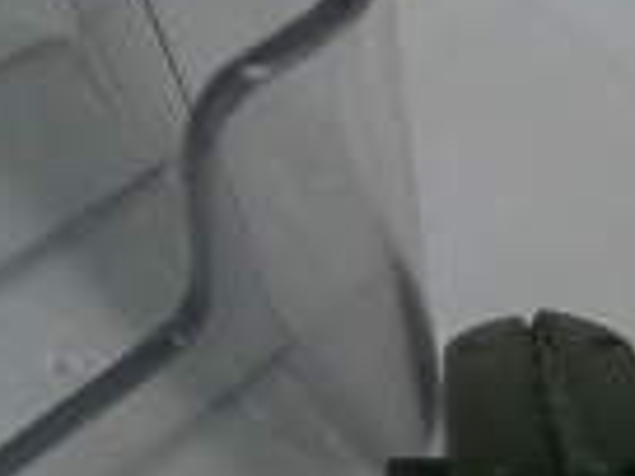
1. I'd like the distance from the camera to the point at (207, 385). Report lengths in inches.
6.1
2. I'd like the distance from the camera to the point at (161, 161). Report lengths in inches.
7.2
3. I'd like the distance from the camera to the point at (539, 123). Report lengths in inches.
6.8
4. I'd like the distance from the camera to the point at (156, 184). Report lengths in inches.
7.1
